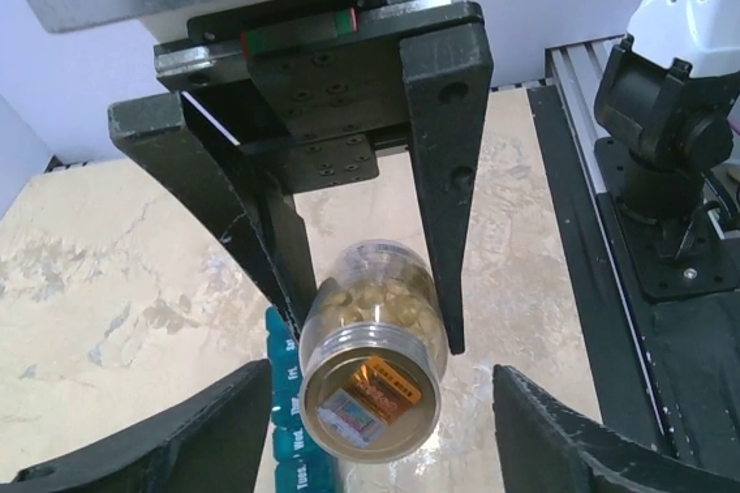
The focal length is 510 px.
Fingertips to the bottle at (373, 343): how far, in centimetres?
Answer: 1.6 cm
